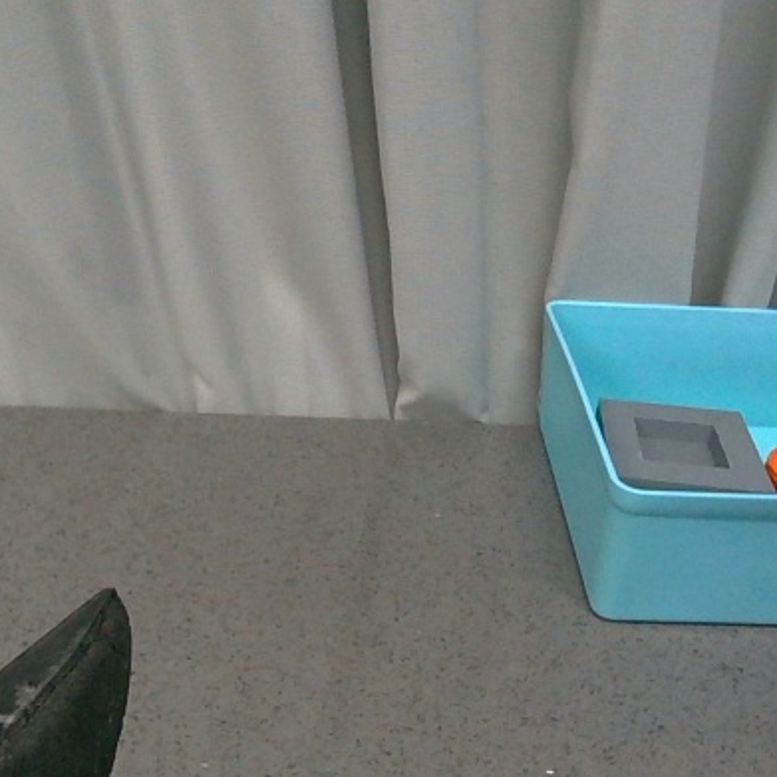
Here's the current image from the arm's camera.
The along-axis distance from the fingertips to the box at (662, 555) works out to 27.1 cm.
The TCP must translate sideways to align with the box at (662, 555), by 14.7 cm to the right.
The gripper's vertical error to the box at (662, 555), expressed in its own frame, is 19.4 cm down.
